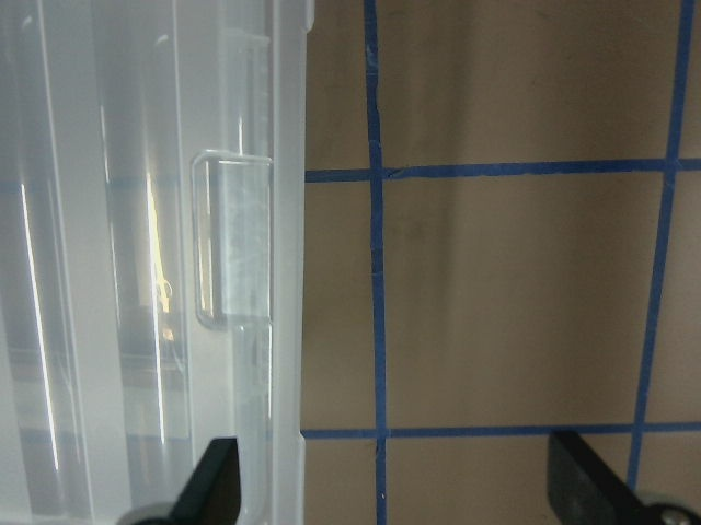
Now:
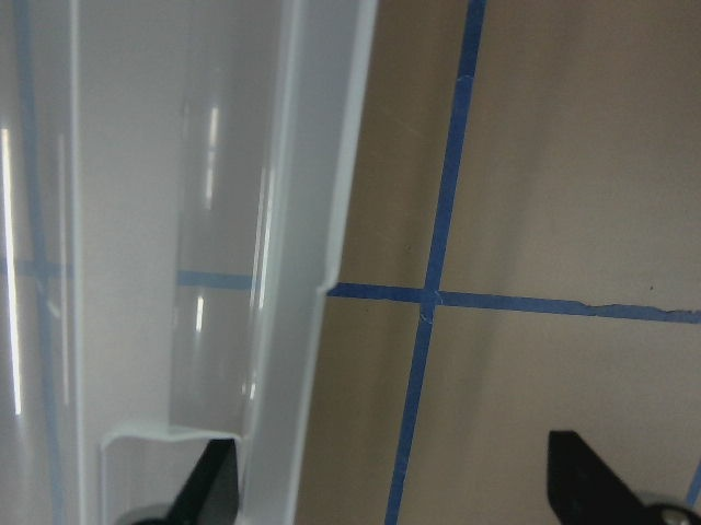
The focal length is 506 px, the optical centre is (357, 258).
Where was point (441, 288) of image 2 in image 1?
[681, 156]
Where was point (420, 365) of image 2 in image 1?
[665, 228]
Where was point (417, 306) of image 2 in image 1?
[661, 175]
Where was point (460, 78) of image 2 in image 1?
out of view
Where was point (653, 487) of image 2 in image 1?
out of view
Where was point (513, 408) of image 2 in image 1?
out of view
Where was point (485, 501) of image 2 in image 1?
out of view
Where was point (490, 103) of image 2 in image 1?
out of view
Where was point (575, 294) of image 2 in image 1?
out of view
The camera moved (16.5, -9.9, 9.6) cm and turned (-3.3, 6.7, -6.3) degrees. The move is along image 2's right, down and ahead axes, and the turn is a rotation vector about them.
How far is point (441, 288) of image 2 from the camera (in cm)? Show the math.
Same point in image 1: (681, 156)
Lens distortion: small
With the camera's turn undone = (681, 156) rotated by (3.3, -6.7, 6.3) degrees = (616, 164)
Disparity in x = 616 - 441 = 175 px
Pixels from centre = 616 - 357 = 259 px
Depth = (focal length * move right - pixels from centre * move ahead) / disparity = (506 * 16.5 - 259 * 9.6) / 175 = (8349 - 2486.4) / 175 = 5862.6 / 175 = 33.5 cm
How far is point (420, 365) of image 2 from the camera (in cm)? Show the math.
Same point in image 1: (665, 228)
Lens distortion: small
With the camera's turn undone = (665, 228) rotated by (3.3, -6.7, 6.3) degrees = (593, 230)
Disparity in x = 593 - 420 = 173 px
Pixels from centre = 593 - 357 = 236 px
Depth = (focal length * move right - pixels from centre * move ahead) / disparity = (506 * 16.5 - 236 * 9.6) / 173 = (8349 - 2265.6) / 173 = 6083.4 / 173 = 35.2 cm
